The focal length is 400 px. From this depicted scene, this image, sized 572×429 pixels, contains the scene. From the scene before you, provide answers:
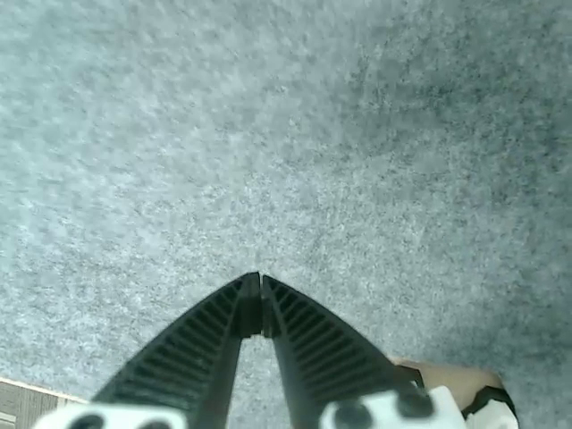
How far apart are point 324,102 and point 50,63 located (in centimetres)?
15.2

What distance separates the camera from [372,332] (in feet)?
0.785

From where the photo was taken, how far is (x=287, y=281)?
0.786 ft

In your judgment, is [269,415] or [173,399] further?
[269,415]

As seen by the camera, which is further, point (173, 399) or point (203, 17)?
point (203, 17)

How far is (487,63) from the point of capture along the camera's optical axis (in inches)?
7.95

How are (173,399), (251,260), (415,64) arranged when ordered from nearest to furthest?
(173,399)
(415,64)
(251,260)

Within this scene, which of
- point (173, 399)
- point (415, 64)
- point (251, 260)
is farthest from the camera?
point (251, 260)

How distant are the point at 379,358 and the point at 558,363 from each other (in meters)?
0.211

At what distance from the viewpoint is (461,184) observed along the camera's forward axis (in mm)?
217

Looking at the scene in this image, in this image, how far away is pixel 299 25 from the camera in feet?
0.673

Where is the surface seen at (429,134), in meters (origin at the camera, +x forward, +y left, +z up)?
(0.212, -0.076, 0.042)

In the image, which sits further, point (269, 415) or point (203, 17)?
point (269, 415)

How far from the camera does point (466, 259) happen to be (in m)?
0.226

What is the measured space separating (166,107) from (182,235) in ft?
0.240

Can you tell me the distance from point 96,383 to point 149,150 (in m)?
0.161

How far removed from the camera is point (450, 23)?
19.9cm

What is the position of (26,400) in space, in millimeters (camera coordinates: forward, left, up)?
(1001, 643, -461)

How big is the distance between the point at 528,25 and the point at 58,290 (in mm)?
302

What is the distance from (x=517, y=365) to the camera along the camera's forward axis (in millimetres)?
240

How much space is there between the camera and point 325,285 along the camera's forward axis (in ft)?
0.779

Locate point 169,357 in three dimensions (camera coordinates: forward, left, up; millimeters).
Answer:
(93, 26, -33)

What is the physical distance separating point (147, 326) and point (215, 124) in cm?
13.4
